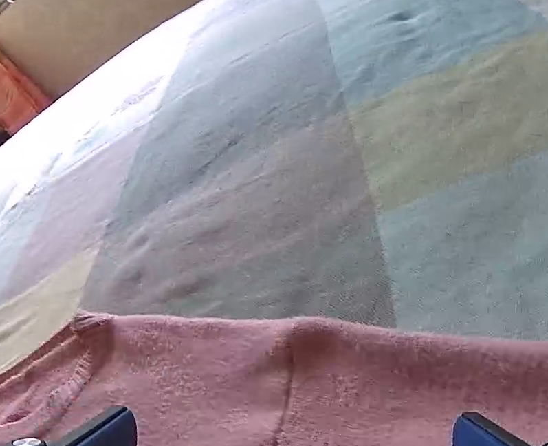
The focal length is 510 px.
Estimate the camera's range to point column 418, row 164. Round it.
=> about 28 centimeters
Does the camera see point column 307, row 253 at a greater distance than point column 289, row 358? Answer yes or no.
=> yes
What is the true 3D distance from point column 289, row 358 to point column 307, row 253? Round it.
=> about 8 centimeters
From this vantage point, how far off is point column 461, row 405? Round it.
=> about 16 centimeters
